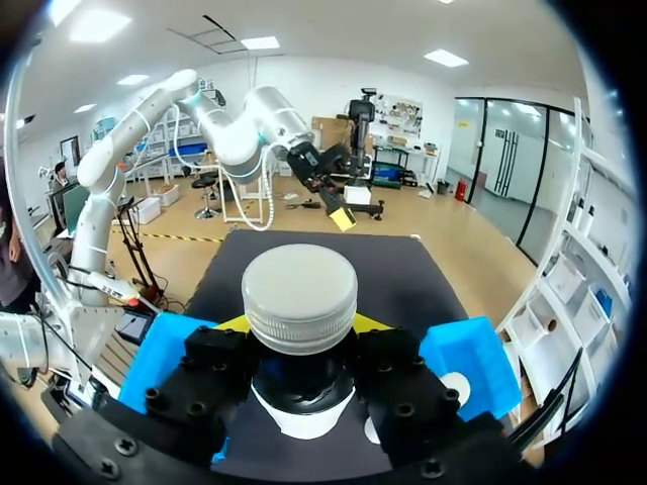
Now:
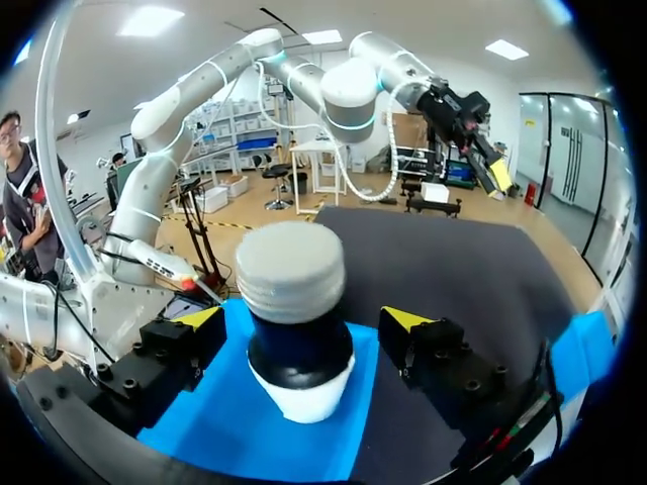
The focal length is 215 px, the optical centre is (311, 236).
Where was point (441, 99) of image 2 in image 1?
[303, 156]
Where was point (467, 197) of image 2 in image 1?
[392, 197]
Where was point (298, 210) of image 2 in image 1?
[226, 218]
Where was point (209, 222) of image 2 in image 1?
[144, 234]
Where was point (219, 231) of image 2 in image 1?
[154, 243]
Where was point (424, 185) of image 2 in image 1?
[346, 188]
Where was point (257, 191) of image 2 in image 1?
[187, 199]
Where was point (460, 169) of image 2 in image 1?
[387, 169]
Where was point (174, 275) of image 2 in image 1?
[122, 296]
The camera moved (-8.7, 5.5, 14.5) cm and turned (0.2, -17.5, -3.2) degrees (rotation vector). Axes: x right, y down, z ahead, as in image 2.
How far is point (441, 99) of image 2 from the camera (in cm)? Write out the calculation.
Same point in image 1: (303, 156)
Lens distortion: too large to triangulate
Depth ≈ 22.7 cm
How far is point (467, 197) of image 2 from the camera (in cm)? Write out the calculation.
Same point in image 1: (392, 197)
Lens distortion: too large to triangulate
Depth ≈ 260.4 cm
